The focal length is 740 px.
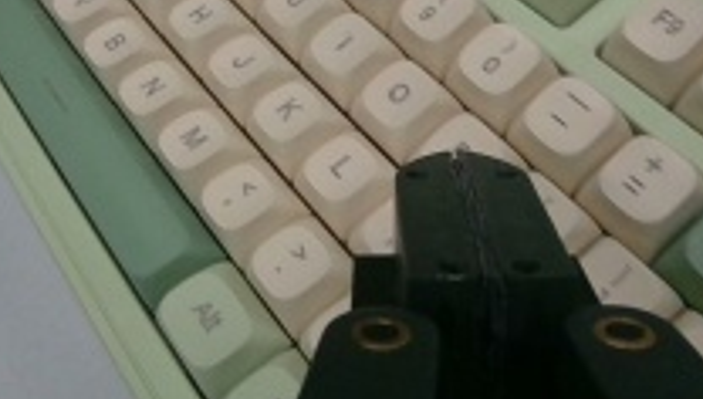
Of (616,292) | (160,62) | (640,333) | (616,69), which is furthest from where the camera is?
(160,62)

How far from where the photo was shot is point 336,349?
0.069 m

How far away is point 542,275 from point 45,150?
0.441ft

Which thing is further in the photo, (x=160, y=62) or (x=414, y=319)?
(x=160, y=62)

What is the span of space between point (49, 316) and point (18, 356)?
0.42 inches

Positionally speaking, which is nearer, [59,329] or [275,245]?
[275,245]

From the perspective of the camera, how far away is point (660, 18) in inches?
5.40

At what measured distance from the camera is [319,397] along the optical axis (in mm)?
63

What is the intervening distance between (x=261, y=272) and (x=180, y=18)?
0.070 metres

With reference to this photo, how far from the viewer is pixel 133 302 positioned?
14.8 centimetres

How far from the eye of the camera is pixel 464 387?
78 mm

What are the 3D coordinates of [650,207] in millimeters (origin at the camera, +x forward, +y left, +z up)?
(124, -52, -1)

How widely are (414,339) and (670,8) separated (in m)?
0.100

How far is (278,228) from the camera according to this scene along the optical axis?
14.3 cm

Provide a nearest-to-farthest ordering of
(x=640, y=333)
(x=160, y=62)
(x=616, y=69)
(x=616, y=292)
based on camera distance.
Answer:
(x=640, y=333)
(x=616, y=292)
(x=616, y=69)
(x=160, y=62)

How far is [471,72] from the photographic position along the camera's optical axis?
14.5 cm

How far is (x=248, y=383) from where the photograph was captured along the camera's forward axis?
0.428 ft

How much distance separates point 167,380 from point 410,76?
76 mm

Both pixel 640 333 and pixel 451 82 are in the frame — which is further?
pixel 451 82

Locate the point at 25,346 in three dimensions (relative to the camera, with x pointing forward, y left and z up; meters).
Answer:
(0.175, 0.075, -0.034)

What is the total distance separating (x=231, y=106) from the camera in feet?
0.532

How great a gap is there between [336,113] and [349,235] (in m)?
0.029

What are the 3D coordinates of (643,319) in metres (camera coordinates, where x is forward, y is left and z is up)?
(0.071, -0.029, -0.012)
